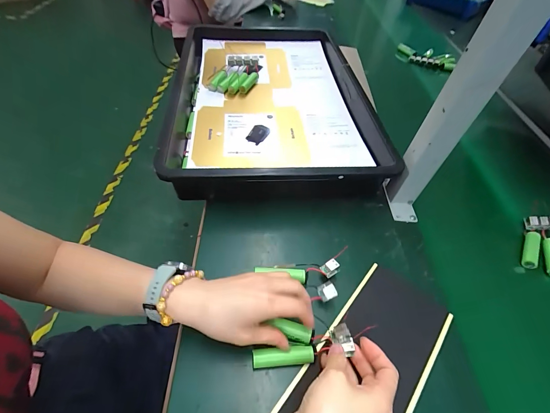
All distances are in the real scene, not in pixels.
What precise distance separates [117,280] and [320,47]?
727 mm

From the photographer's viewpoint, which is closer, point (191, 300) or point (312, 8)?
point (191, 300)

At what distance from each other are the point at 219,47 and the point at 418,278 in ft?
2.363

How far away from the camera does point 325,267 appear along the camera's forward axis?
363mm

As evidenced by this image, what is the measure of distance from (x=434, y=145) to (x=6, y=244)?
0.497 meters

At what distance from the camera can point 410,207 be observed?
0.460 meters

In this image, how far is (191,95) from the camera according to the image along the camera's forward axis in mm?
628

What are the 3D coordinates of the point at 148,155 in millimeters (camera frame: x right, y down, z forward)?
(-727, -295, 1628)

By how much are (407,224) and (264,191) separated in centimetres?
23.0

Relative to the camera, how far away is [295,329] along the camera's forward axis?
32.1 cm

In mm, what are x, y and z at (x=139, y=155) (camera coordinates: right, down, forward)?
(-780, -292, 1628)

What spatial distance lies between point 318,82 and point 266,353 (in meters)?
0.606

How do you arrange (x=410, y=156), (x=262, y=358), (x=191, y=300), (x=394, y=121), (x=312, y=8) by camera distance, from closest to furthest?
(x=191, y=300), (x=262, y=358), (x=410, y=156), (x=394, y=121), (x=312, y=8)

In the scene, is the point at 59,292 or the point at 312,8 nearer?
the point at 59,292

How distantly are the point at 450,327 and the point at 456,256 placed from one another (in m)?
0.185

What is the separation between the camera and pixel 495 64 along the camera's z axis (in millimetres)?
286

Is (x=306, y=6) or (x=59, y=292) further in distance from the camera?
(x=306, y=6)

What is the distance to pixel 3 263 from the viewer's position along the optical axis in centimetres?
28.2

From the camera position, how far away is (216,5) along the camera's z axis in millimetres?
966

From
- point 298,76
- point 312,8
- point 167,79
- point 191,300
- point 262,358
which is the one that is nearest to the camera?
point 191,300

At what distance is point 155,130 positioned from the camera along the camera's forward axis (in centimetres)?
182.4

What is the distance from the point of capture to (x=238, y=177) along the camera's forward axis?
1.269ft

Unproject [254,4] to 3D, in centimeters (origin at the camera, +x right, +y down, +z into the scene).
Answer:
(-7.0, -68.9, 96.5)
